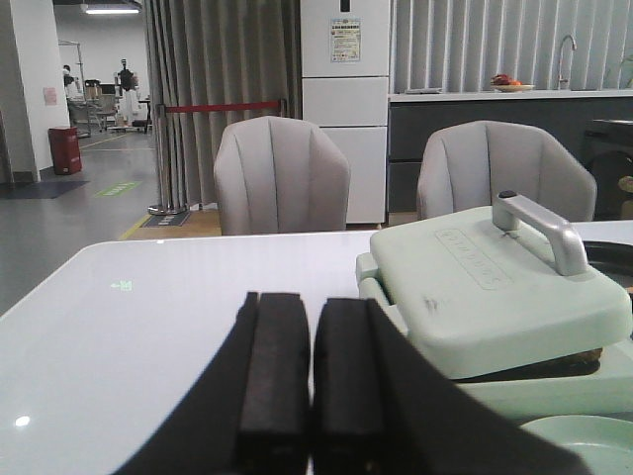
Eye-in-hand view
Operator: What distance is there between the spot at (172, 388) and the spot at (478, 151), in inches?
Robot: roughly 46.5 inches
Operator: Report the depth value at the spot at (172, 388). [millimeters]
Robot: roughly 466 millimeters
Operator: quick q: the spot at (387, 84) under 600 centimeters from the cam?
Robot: yes
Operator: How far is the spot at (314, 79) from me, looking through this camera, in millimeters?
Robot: roughly 3204 millimeters
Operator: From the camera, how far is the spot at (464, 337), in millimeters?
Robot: roughly 362 millimeters
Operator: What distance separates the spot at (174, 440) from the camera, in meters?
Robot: roughly 0.065 meters
